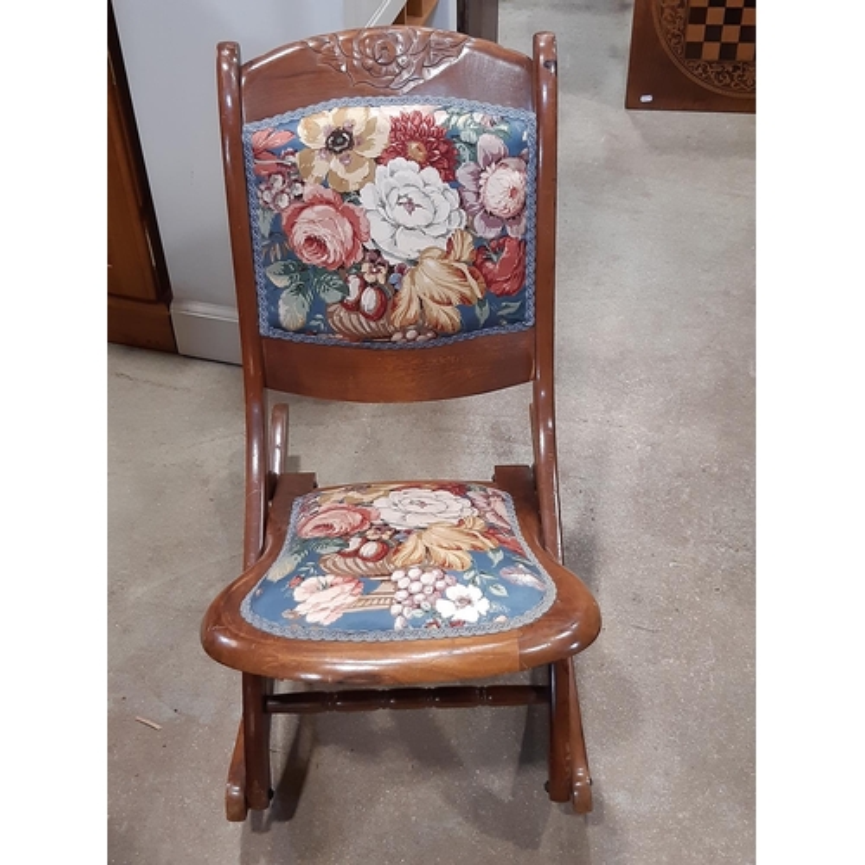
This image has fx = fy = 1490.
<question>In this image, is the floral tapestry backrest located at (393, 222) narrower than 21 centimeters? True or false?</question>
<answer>false</answer>
